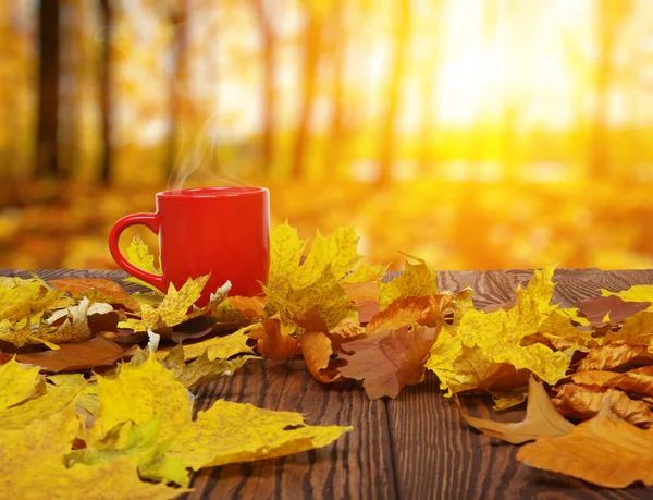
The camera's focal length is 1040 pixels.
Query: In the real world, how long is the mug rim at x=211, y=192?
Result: ~8.6 cm
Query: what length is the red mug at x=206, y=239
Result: ~11.4 cm
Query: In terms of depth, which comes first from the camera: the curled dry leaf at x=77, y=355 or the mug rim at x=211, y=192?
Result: The curled dry leaf
